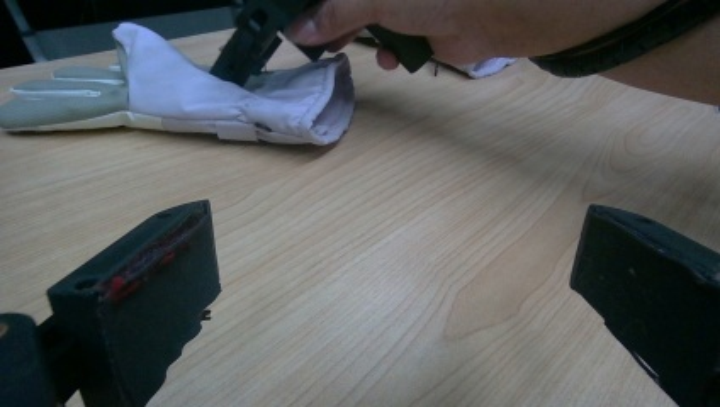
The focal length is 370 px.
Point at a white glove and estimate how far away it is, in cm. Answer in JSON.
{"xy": [160, 94], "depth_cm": 24.3}
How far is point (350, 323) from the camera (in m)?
0.144
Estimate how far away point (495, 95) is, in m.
0.321
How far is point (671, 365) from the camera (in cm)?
6.8
